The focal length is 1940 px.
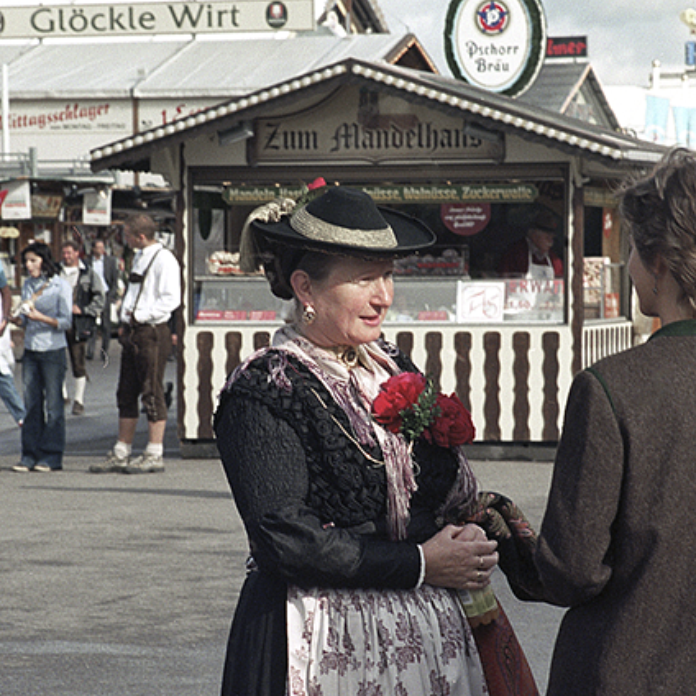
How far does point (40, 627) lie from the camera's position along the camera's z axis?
27.7 feet

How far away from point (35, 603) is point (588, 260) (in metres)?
8.54

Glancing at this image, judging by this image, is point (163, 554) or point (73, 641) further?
point (163, 554)

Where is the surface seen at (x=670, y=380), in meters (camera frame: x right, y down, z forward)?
(0.48, 0.05, 2.89)

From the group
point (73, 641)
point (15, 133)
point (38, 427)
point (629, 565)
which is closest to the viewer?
point (629, 565)

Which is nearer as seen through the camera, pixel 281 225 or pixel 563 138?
pixel 281 225

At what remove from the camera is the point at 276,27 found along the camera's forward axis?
204 ft

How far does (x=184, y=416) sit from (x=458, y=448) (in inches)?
493

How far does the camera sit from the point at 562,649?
3.03 metres

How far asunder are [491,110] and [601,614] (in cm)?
1262

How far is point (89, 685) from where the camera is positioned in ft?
23.7

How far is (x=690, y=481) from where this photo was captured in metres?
2.87

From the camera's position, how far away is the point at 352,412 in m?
3.35

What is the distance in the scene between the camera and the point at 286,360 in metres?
3.35

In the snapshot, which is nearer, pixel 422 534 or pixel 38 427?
pixel 422 534

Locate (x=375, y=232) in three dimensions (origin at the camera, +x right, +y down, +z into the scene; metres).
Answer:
(0.05, -0.20, 3.37)

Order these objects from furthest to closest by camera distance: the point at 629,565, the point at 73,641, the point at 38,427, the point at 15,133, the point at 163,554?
the point at 15,133
the point at 38,427
the point at 163,554
the point at 73,641
the point at 629,565

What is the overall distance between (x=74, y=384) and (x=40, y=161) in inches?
1303

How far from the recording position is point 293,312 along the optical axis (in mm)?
3483

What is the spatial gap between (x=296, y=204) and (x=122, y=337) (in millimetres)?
10846

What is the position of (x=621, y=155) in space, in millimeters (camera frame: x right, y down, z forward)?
(2123, -1497, 15145)

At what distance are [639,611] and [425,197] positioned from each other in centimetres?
1318

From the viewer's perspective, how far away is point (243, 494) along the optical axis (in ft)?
10.8
